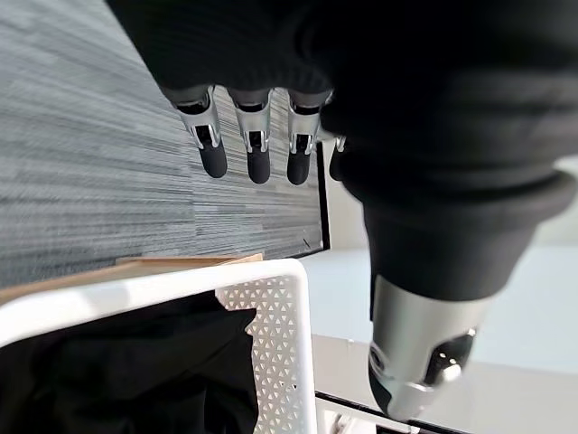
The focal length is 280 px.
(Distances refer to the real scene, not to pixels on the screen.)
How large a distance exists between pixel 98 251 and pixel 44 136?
25.6cm

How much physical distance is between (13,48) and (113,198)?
0.325m

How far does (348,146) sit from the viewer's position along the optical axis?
7.2 cm

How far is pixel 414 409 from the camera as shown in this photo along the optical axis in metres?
0.093

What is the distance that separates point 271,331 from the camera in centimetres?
36.2

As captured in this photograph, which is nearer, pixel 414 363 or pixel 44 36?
pixel 414 363

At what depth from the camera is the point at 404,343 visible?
0.081 meters

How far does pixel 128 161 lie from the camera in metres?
0.710

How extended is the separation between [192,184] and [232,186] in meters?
0.176

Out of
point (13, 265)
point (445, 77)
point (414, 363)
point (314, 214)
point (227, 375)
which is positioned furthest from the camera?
point (314, 214)

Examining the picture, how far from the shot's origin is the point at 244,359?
0.334 metres

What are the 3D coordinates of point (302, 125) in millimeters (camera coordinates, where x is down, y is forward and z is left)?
(-56, 146, -5)

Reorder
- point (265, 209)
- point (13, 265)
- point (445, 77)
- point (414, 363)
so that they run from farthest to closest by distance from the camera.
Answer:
point (265, 209), point (13, 265), point (414, 363), point (445, 77)

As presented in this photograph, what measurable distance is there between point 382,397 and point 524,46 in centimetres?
10.3

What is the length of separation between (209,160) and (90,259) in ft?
2.042

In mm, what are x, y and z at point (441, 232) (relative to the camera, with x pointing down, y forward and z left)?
(0, 62, -32)

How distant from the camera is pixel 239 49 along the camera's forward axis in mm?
63

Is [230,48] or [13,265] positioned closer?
[230,48]

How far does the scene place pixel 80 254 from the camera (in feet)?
2.004

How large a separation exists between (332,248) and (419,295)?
5.009 ft

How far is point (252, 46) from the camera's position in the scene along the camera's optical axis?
0.062 meters

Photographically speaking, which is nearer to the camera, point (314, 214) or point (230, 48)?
point (230, 48)

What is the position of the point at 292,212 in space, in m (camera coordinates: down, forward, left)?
(-0.103, 1.389, 0.009)
